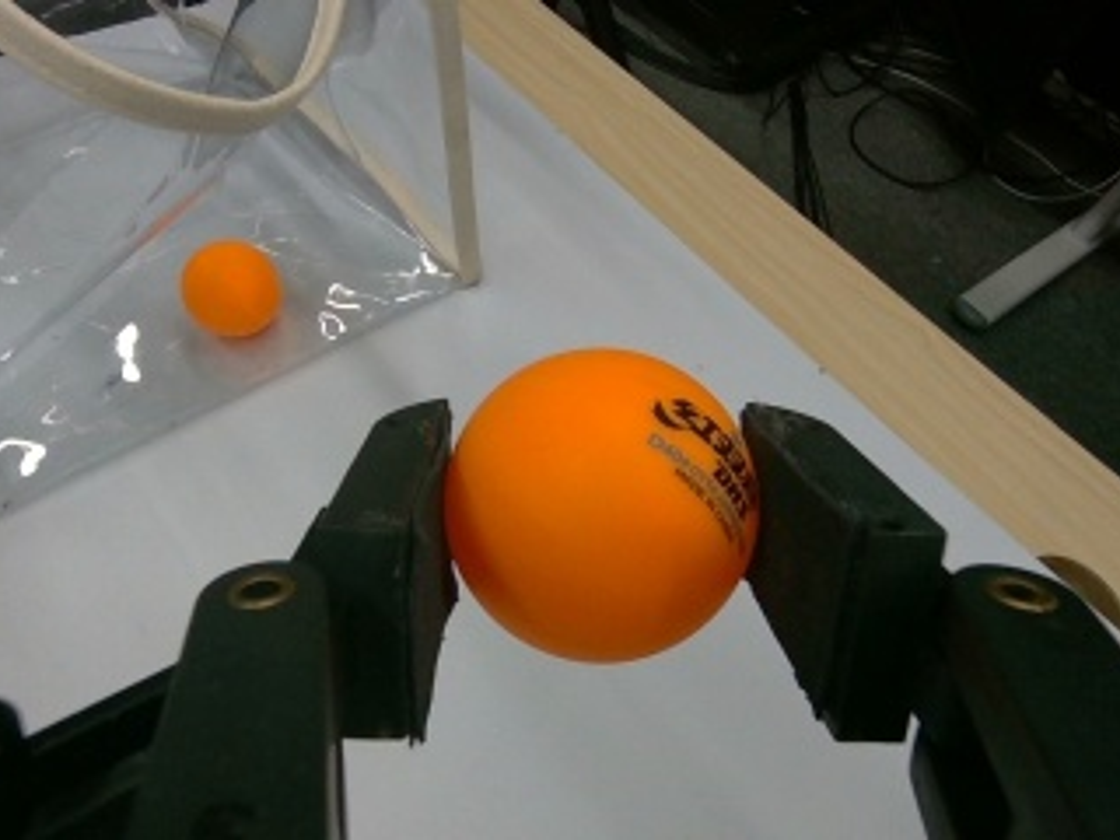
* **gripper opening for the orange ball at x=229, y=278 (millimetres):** 38
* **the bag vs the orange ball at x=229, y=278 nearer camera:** orange ball
